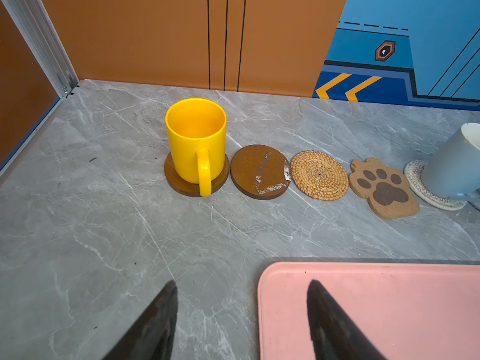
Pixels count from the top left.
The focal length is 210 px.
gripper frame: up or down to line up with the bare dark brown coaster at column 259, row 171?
Move down.
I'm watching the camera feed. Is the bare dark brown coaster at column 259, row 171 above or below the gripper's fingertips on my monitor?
In the photo, the bare dark brown coaster at column 259, row 171 is above the gripper's fingertips.
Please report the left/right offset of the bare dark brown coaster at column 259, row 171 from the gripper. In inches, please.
Close to 1.3 in right.
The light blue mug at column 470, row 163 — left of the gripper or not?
No.
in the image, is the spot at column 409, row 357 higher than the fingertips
No.
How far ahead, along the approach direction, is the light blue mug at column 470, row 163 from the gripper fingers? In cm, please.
Estimated 22.4 cm.
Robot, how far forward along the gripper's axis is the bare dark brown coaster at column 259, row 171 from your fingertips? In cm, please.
Still 27.0 cm.
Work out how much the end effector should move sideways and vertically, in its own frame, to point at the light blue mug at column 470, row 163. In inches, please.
Move 13.5 in right and 1.8 in down.
